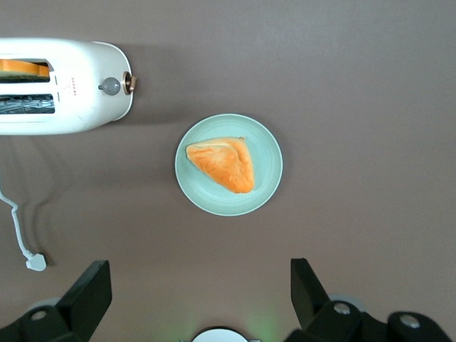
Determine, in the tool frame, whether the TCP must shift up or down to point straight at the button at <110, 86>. To aim directly at the button at <110, 86>, the end effector must shift, in its own frame, up.
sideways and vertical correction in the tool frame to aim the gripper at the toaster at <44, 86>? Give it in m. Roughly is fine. Go 0.23 m to the left and 0.11 m up.
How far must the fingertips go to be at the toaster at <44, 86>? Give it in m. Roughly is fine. My estimate: 0.37 m.
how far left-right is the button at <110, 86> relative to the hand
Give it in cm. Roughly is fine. About 14 cm to the left.
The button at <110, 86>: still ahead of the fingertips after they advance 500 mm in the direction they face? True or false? false
